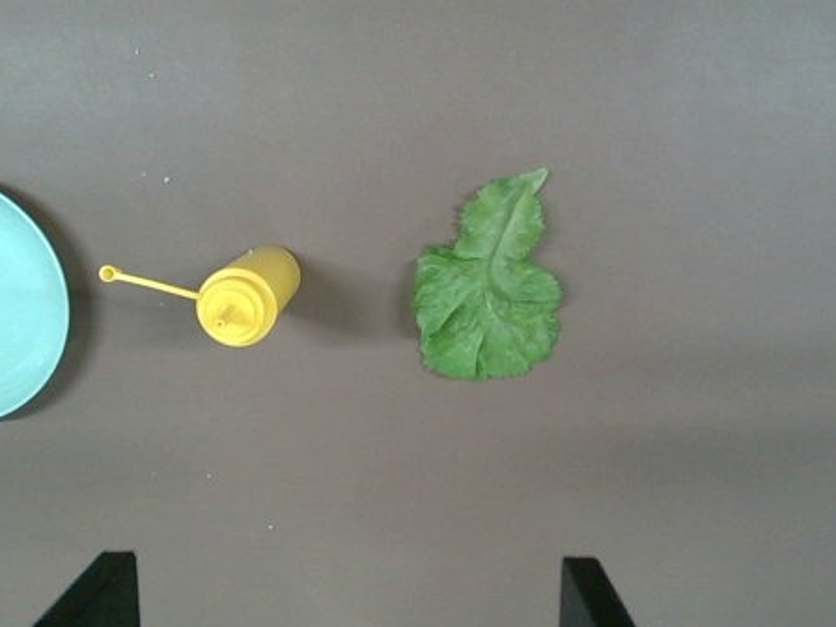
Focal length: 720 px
The lateral offset of the leaf from the gripper fingertips is 8 cm to the right.
The leaf lies at roughly 55 cm from the camera.
